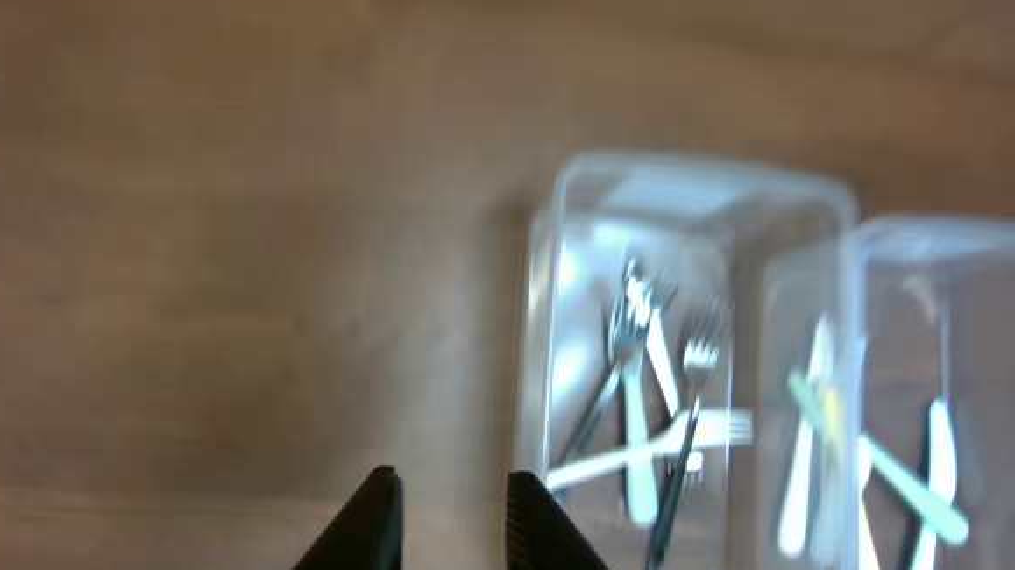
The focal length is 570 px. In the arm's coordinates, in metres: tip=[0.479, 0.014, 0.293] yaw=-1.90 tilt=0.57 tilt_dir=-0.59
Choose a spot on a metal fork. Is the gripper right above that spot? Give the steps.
Metal fork: at (705, 325)
Spot straight below the gripper: (383, 377)
Error right in the image ≈ 0.238 m
Error up in the image ≈ 0.038 m
Image right, in the arm's axes = (cos(yaw), sin(yaw)) = (cos(-1.90), sin(-1.90)) = (-0.323, -0.946)
Image up, in the arm's axes = (-sin(yaw), cos(yaw)) = (0.946, -0.323)
Move = error right * image right + error up * image up = 0.238 * (-0.323, -0.946) + 0.038 * (0.946, -0.323) = (-0.041, -0.237) m
Target = tip + move = (0.479, 0.014) + (-0.041, -0.237) = (0.438, -0.223) m
Distance to move = sqrt((-0.041)^2 + (-0.237)^2) = 0.241 m
Lined up (within 0.02 m)? 0.241 >= 0.02, so no
